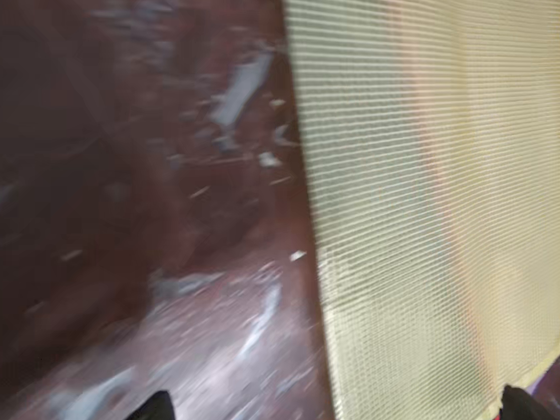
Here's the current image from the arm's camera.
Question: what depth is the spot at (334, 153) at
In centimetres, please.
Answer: 14.9

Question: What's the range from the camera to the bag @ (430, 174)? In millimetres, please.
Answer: 174

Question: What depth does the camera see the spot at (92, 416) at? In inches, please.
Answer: 4.8

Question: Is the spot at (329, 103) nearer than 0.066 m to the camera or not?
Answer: No.

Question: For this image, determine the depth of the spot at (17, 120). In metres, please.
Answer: 0.109

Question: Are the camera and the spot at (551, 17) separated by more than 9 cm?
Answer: Yes.

